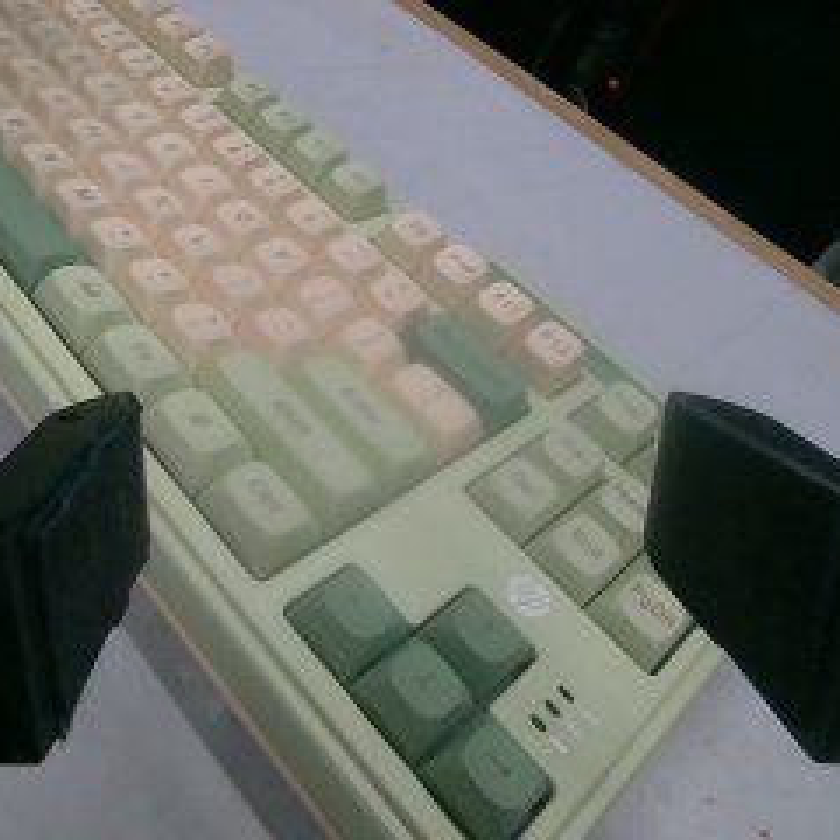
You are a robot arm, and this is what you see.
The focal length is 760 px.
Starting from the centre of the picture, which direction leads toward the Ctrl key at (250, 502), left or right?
left
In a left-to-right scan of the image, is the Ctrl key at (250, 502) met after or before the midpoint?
before
